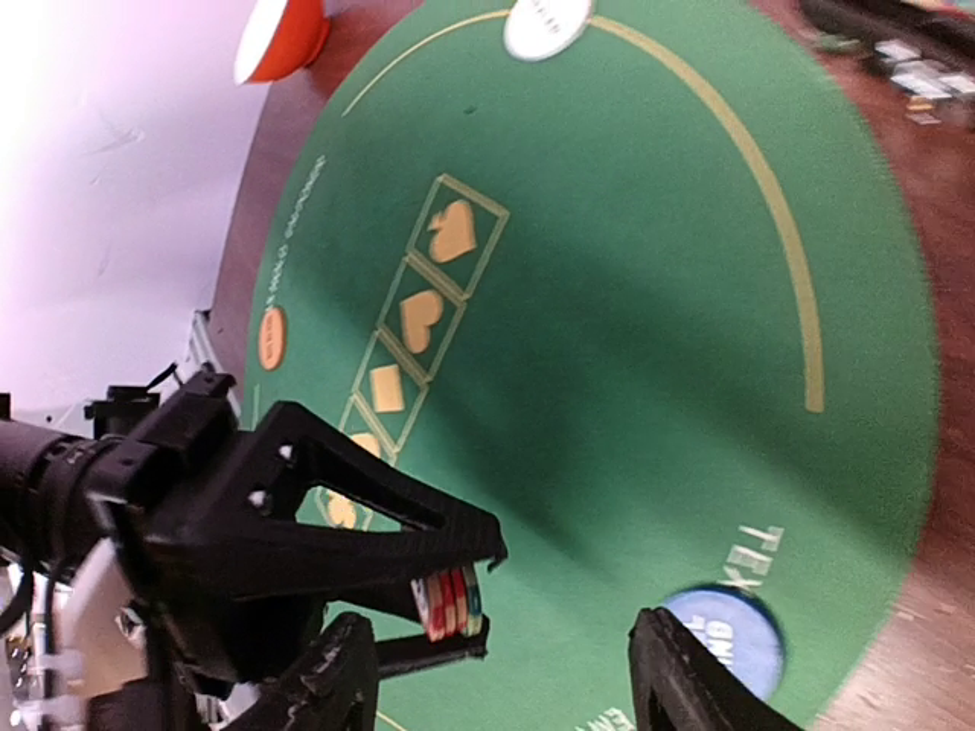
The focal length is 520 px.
Input: How much should the hand move in the plane at right angles to the fingers to point right at the orange bowl near (285, 31)?
A) right by 17.3 centimetres / up by 20.0 centimetres
B) left by 17.3 centimetres / up by 20.0 centimetres
C) right by 17.3 centimetres / down by 20.0 centimetres
D) left by 17.3 centimetres / down by 20.0 centimetres
Output: B)
Input: The orange bowl near (285, 31): how far in front of the fingers, along the direction the hand points?
A) 35.7 centimetres
B) 75.4 centimetres
C) 159.4 centimetres
D) 337.1 centimetres
Output: A)
